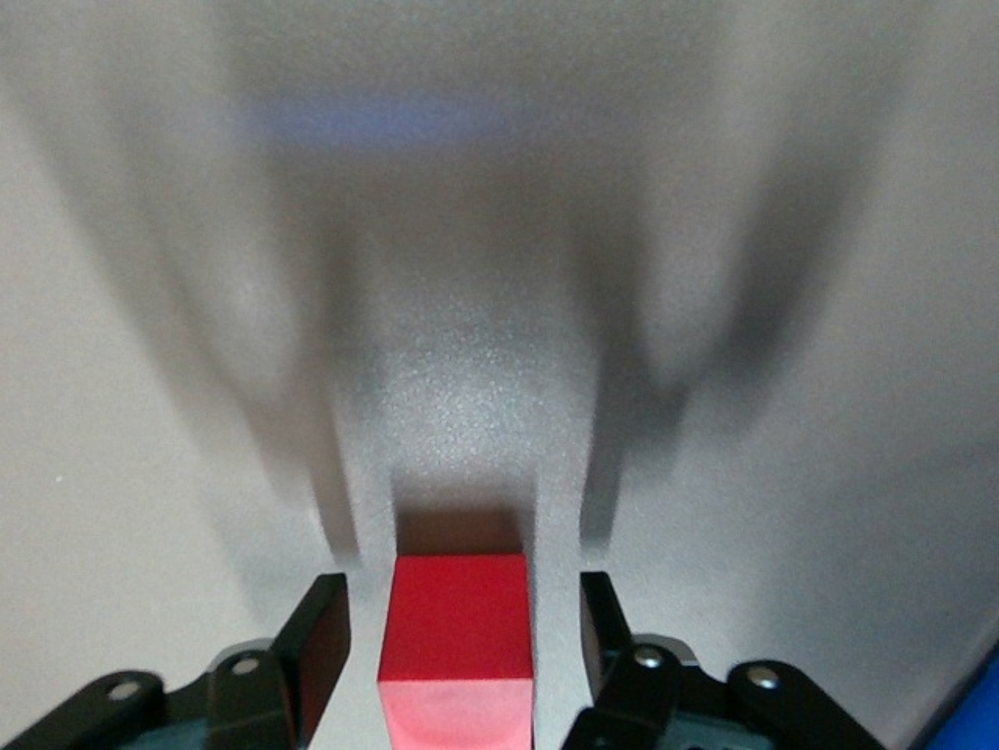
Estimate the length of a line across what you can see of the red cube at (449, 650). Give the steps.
Real size: about 3.3 cm
Edges: (383, 650), (531, 650)
Size in the image = 531 - 383 = 148 px
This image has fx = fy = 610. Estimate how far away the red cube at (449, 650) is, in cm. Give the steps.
Distance from the camera = focal length * real size / size in the image = 610 * 3.3 / 148 = 13.6 cm
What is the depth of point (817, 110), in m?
0.102
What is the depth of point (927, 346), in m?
0.128
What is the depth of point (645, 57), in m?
0.097
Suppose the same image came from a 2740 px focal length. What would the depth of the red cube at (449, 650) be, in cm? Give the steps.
Distance from the camera = focal length * real size / size in the image = 2740 * 3.3 / 148 = 61.1 cm
